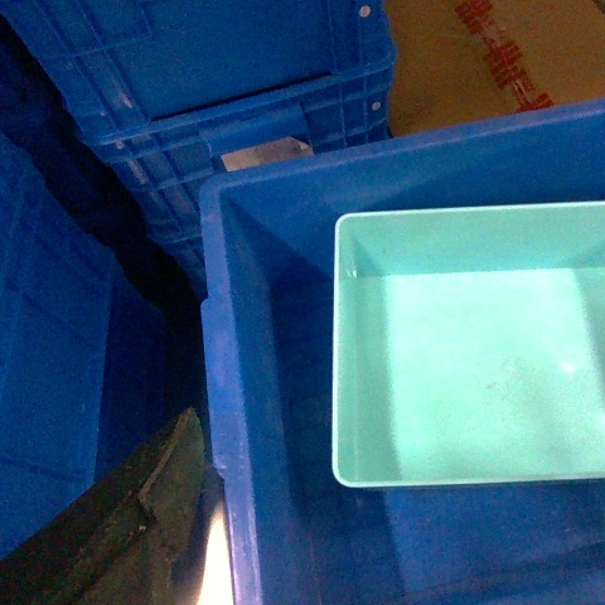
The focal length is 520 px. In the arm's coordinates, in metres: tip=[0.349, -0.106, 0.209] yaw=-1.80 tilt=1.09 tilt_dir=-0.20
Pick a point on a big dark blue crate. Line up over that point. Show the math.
Big dark blue crate: pixel (241, 380)
Spot straight below the gripper: (414, 584)
Error right in the picture ≈ -0.105 m
Error up in the picture ≈ 0.109 m
Picture right, in the arm's axes = (cos(yaw), sin(yaw)) = (cos(-1.80), sin(-1.80)) = (-0.227, -0.974)
Picture up, in the arm's axes = (-sin(yaw), cos(yaw)) = (0.974, -0.227)
Move = error right * picture right + error up * picture up = -0.105 * (-0.227, -0.974) + 0.109 * (0.974, -0.227) = (0.130, 0.078) m
New position = tip + move = (0.349, -0.106) + (0.130, 0.078) = (0.479, -0.028) m
Length of the move = sqrt(0.130^2 + 0.078^2) = 0.152 m
Lined up already (within 0.02 m)? 0.152 >= 0.02, so no
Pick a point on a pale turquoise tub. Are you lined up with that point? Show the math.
Pale turquoise tub: pixel (524, 342)
Spot straight below the gripper: (414, 584)
Error right in the picture ≈ 0.122 m
Error up in the picture ≈ 0.211 m
Picture right, in the arm's axes = (cos(yaw), sin(yaw)) = (cos(-1.80), sin(-1.80)) = (-0.227, -0.974)
Picture up, in the arm's axes = (-sin(yaw), cos(yaw)) = (0.974, -0.227)
Move = error right * picture right + error up * picture up = 0.122 * (-0.227, -0.974) + 0.211 * (0.974, -0.227) = (0.178, -0.167) m
New position = tip + move = (0.349, -0.106) + (0.178, -0.167) = (0.527, -0.273) m
Length of the move = sqrt(0.178^2 + (-0.167)^2) = 0.244 m
Lined up (within 0.02 m)? 0.244 >= 0.02, so no
